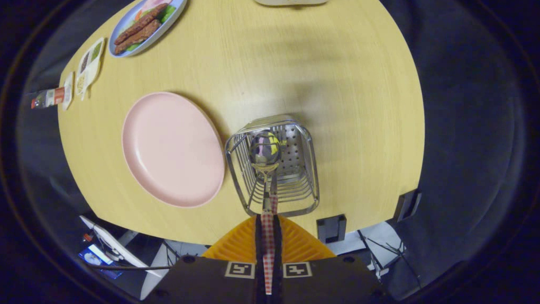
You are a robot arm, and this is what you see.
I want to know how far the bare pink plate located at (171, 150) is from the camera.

9.5 in

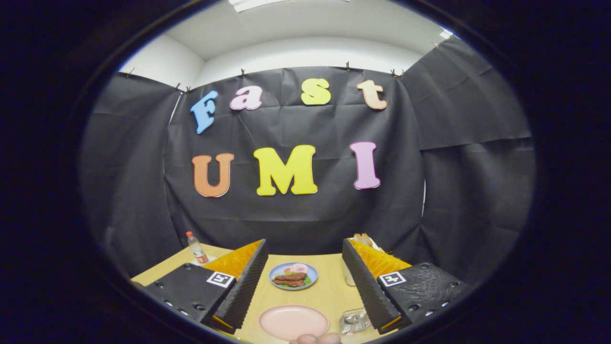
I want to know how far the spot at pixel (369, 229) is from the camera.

31.7 in

